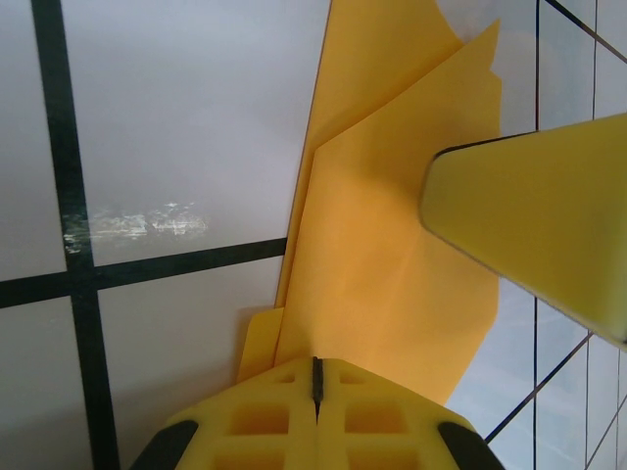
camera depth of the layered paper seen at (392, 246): 11.3 centimeters
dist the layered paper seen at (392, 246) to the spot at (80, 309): 8.0 centimeters
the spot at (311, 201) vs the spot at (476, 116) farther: The spot at (476, 116)
